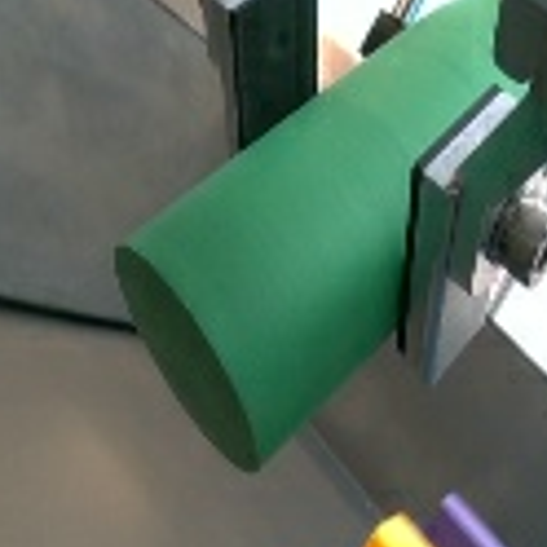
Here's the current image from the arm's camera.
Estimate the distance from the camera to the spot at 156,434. 16.4 inches
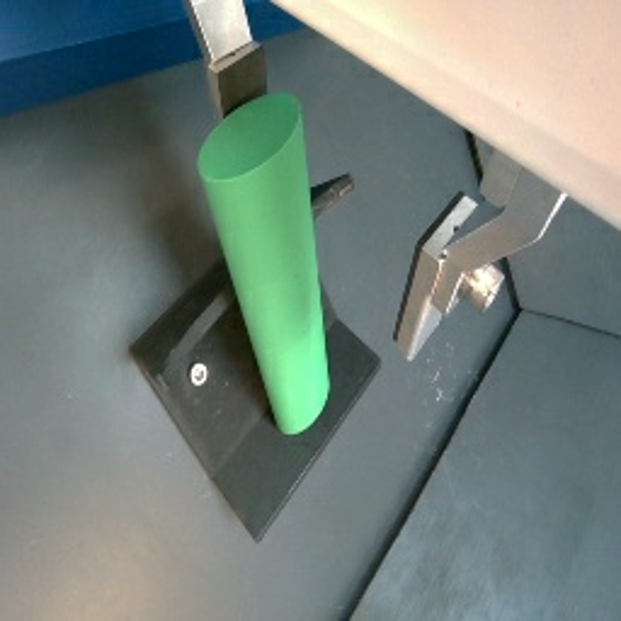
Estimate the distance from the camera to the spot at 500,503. 13.0 inches
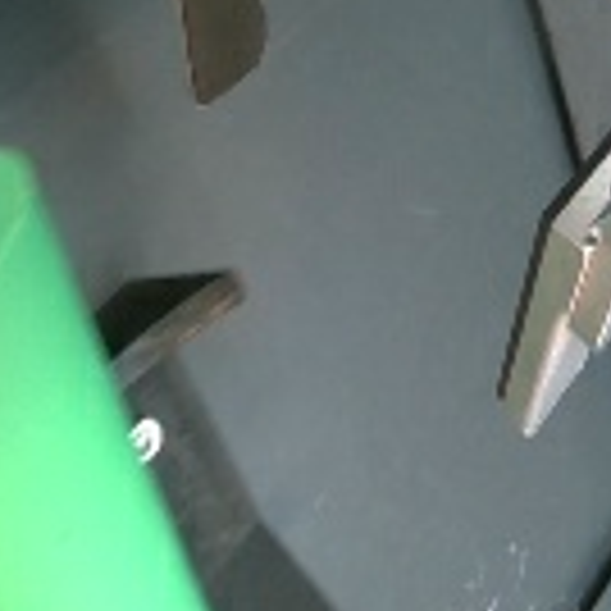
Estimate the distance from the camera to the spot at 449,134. 12.0 inches
